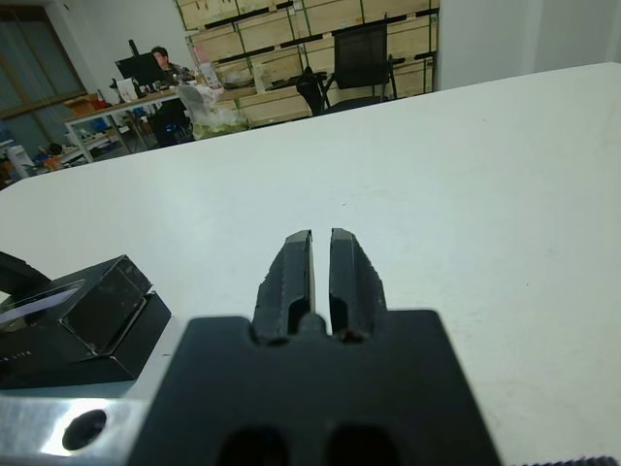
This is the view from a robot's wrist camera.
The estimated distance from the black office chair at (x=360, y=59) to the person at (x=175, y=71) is 2.32 m.
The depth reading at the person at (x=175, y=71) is 3.24 m.
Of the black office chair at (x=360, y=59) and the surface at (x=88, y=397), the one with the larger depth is the black office chair at (x=360, y=59).
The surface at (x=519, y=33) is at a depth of 2.02 m.
